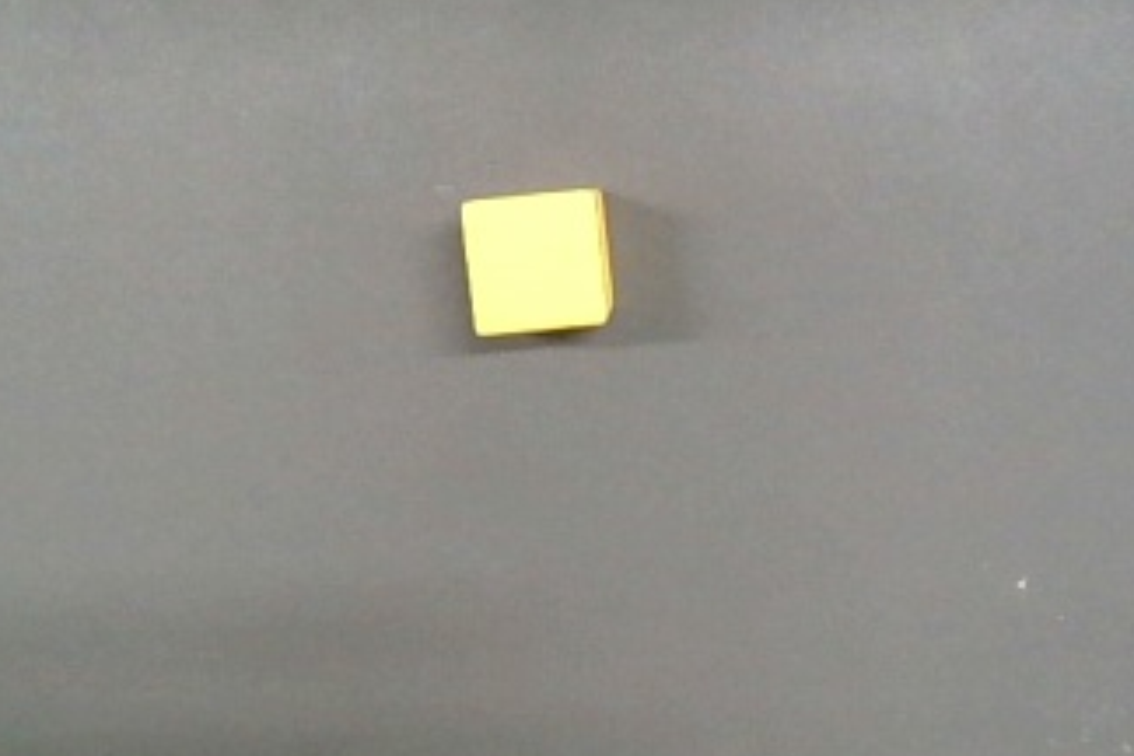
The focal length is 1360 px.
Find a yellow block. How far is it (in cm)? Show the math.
Pixel: (540, 274)
Edge pixels: (531, 193), (544, 329)
Apparent size = √((544 − 531)² + (329 − 193)²) = 137 px
Actual size ≈ 5.0 cm
Distance from the camera = focal length × actual size / apparent size = 1360 × 5.0 / 137 = 49.6 cm
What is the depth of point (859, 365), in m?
0.551
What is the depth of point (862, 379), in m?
0.552
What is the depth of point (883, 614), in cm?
56.9
